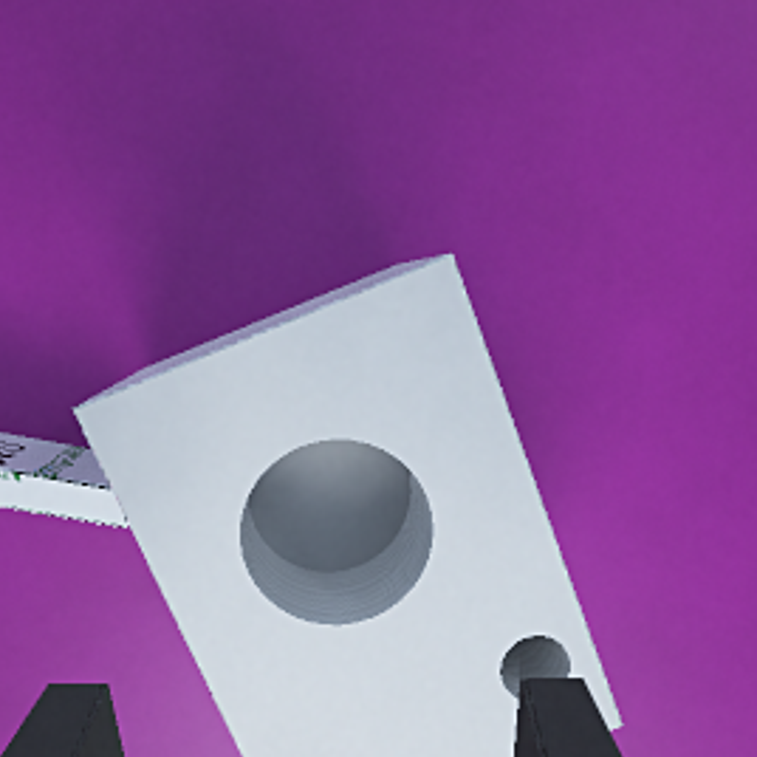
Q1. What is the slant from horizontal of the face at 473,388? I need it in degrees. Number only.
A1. 0

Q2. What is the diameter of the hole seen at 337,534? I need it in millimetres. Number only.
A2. 39

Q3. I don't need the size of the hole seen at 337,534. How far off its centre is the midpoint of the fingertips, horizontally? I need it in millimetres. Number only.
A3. 20

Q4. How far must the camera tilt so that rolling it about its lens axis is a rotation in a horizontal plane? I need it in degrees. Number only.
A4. 9

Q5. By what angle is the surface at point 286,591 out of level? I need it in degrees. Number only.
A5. 90

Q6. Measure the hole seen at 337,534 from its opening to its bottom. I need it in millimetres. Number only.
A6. 30

